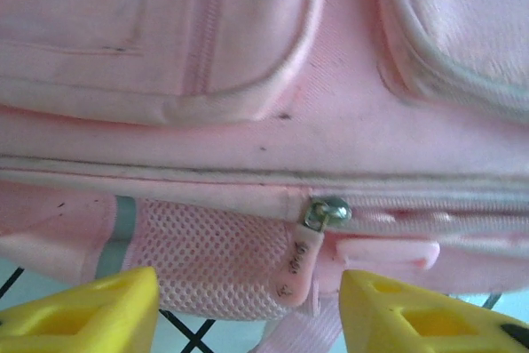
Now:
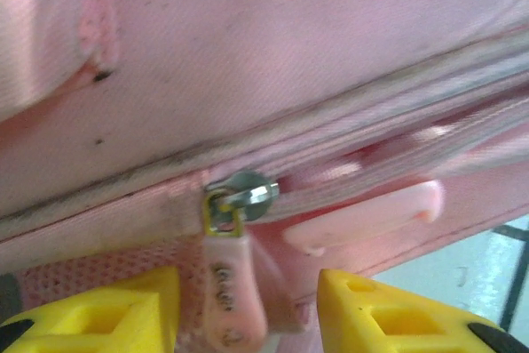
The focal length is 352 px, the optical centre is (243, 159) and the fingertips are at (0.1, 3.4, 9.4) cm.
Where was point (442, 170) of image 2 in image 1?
[443, 240]
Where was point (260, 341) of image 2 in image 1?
[299, 302]
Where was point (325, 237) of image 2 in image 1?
[363, 253]
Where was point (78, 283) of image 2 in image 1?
[182, 225]
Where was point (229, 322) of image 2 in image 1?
[289, 280]
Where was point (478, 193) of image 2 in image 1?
[457, 266]
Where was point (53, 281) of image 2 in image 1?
[166, 218]
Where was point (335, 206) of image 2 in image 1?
[375, 237]
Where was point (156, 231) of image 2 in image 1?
[272, 211]
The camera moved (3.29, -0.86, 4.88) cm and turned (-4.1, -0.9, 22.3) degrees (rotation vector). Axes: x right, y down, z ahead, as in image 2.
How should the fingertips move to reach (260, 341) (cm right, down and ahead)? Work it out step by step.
In image 1: (299, 302)
Lens distortion: small
Without the rotation = (299, 302) rotated by (4.1, 0.9, -22.3) degrees = (348, 242)
Shift in y = 242 − 341 = -99 px
Pixels from centre = 242 − 159 = 83 px
Depth = (focal length × move down − pixels from centre × move ahead) / shift = (352 × (-0.86) − 83 × 4.88) / (-99) = (-302.72 − 405.04) / (-99) = -707.76 / (-99) = 7.1 cm
Right of the camera = (x − centre x) × depth / focal length = (260 − 243) × 7.1 / 352 = 0.3 cm
Down from the camera = (y − centre y) × depth / focal length = (341 − 159) × 7.1 / 352 = 3.7 cm
Offset = (right, down, depth) − fingertips = (0.3, 3.7, 7.1) − (0.1, 3.4, 9.4) = (0.2, 0.3, -2.3) cm
Between the fingers? yes
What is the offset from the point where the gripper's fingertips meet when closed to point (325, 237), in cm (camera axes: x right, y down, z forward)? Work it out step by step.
In image 1: (363, 253)
Lens distortion: small
Without the rotation = (363, 253) rotated by (4.1, 0.9, -22.3) degrees = (389, 175)
Shift in x = 389 − 325 = 64 px
Pixels from centre = 389 − 243 = 146 px
Depth = (focal length × move right − pixels from centre × move ahead) / shift = (352 × 3.29 − 146 × 4.88) / 64 = (1158.08 − 712.48) / 64 = 445.6 / 64 = 7.0 cm
Right of the camera = (x − centre x) × depth / focal length = (325 − 243) × 7.0 / 352 = 1.6 cm
Down from the camera = (y − centre y) × depth / focal length = (237 − 159) × 7.0 / 352 = 1.6 cm
Offset = (right, down, depth) − fingertips = (1.6, 1.6, 7.0) − (0.1, 3.4, 9.4) = (1.5, -1.8, -2.4) cm
Between the fingers? no
